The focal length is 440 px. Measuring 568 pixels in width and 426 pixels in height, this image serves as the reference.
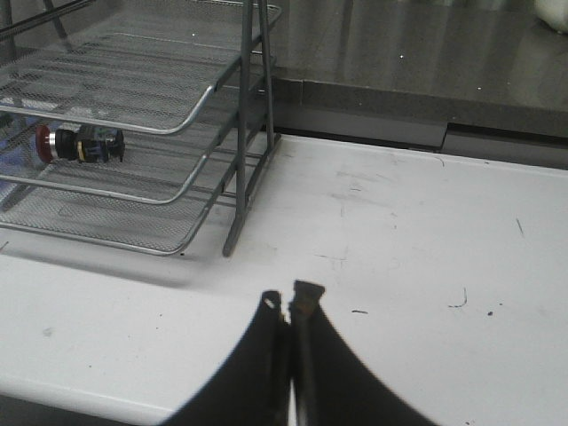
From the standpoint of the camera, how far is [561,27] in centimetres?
92.3

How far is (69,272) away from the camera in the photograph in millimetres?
453

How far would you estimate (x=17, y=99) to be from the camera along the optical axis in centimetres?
41.7

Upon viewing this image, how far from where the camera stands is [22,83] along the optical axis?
17.52 inches

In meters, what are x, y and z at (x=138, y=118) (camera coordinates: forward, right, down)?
(0.397, -0.129, -0.076)

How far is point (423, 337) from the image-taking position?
41.0 centimetres

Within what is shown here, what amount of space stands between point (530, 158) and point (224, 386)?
0.717 meters

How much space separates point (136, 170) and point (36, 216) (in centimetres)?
12.9

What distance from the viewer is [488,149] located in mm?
671

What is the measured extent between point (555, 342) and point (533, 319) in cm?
2.7

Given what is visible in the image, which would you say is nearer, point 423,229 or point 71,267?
point 71,267

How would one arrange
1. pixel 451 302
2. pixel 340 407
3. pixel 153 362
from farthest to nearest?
pixel 451 302
pixel 153 362
pixel 340 407

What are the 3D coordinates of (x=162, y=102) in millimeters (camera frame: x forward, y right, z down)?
(426, -115, -97)

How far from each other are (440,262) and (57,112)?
0.421 meters

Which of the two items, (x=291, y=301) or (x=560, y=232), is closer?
(x=291, y=301)

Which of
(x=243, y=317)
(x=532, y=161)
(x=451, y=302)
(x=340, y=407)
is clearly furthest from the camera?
(x=532, y=161)

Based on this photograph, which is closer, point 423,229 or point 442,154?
point 423,229

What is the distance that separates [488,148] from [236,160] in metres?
0.405

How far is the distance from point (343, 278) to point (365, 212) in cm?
12.3

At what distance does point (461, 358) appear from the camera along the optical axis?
0.394m

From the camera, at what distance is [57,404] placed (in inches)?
13.81

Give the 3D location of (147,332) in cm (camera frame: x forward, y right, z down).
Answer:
(39.9, -12.1, 11.7)

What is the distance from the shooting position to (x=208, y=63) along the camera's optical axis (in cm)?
51.6
